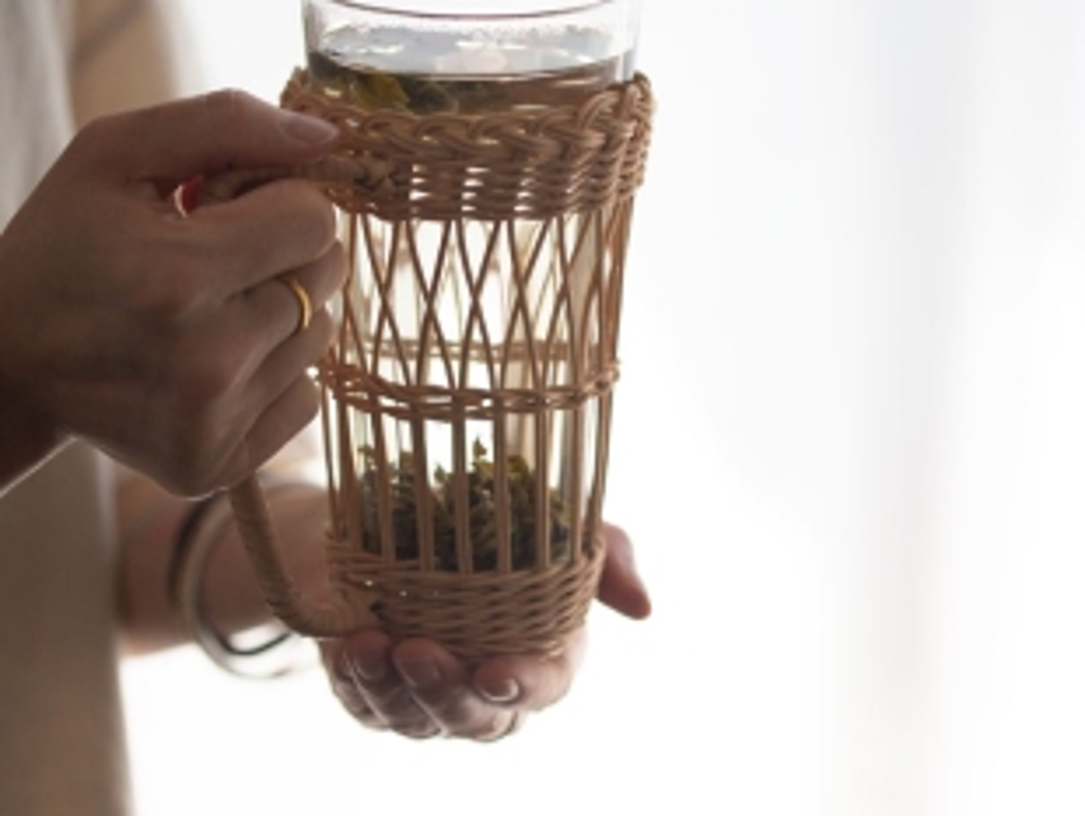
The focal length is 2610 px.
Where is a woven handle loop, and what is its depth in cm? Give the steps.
Location: (281, 576)
Edge pixels: (232, 492), (344, 635)
Span in the image = sqrt((344 - 232)^2 + (635 - 492)^2) = 182 px
Physical span: about 4.2 cm
Distance from the camera = focal length * physical span / span in the image = 2610 * 4.2 / 182 = 60.2 cm
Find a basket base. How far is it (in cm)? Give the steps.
Location: (474, 604)
Edge pixels: (334, 586), (586, 611)
Span in the image = sqrt((586 - 334)^2 + (611 - 586)^2) = 253 px
Physical span: about 5.9 cm
Distance from the camera = focal length * physical span / span in the image = 2610 * 5.9 / 253 = 60.9 cm
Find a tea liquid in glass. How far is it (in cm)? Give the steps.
Location: (463, 68)
Edge pixels: (309, 68), (631, 71)
Span in the image = sqrt((631 - 309)^2 + (71 - 68)^2) = 322 px
Physical span: about 6.8 cm
Distance from the camera = focal length * physical span / span in the image = 2610 * 6.8 / 322 = 55.1 cm
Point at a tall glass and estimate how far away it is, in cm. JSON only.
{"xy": [474, 278], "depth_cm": 58.6}
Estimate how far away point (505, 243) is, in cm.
58.4
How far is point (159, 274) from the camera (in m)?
0.509
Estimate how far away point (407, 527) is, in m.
0.606
